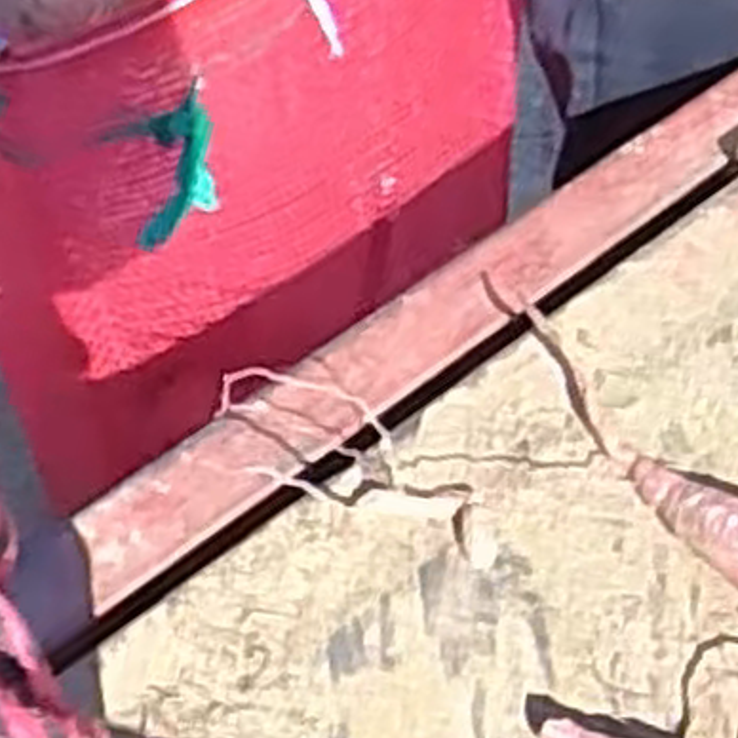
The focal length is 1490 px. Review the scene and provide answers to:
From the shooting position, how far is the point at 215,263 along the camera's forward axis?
708mm

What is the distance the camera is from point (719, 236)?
0.576 m

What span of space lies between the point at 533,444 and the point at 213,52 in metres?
0.253

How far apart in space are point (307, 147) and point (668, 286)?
22.3cm

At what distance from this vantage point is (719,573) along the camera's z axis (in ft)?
1.543

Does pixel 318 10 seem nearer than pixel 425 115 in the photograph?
Yes

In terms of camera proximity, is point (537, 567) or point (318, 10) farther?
point (318, 10)

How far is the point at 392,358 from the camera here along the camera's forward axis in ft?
1.860

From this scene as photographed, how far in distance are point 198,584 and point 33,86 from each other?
0.833 ft

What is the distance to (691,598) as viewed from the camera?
0.480 m

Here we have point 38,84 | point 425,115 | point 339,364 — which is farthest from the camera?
point 425,115

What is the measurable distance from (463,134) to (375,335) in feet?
0.826

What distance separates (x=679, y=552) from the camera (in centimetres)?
48.6

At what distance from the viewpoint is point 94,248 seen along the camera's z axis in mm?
669

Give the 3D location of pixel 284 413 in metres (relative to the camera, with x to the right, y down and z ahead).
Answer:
(-0.031, 0.016, 0.546)

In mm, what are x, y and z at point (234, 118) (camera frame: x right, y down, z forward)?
(-61, -114, 684)

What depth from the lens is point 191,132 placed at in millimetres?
629

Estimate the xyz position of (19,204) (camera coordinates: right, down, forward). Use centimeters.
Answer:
(-15.2, -7.2, 65.7)

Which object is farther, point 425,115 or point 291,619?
point 425,115

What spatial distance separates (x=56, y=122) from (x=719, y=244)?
280mm

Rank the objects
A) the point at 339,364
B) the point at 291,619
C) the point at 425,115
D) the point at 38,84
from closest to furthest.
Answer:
1. the point at 291,619
2. the point at 339,364
3. the point at 38,84
4. the point at 425,115

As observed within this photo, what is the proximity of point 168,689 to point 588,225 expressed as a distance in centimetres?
26.2

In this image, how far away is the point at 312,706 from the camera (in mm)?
457
